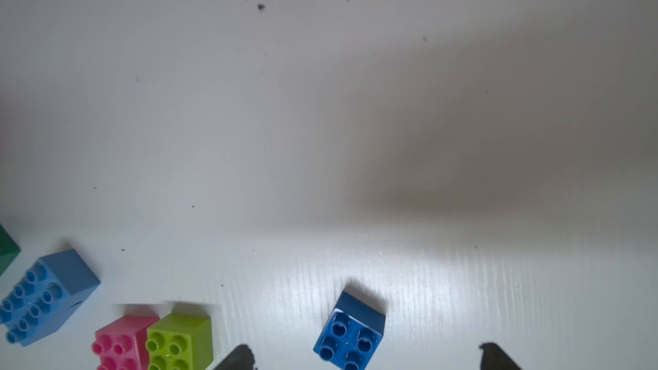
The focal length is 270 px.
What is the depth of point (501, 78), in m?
0.151
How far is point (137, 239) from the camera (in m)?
0.194
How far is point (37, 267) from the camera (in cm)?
18.6
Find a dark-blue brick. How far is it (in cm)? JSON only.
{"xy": [349, 333], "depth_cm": 15.9}
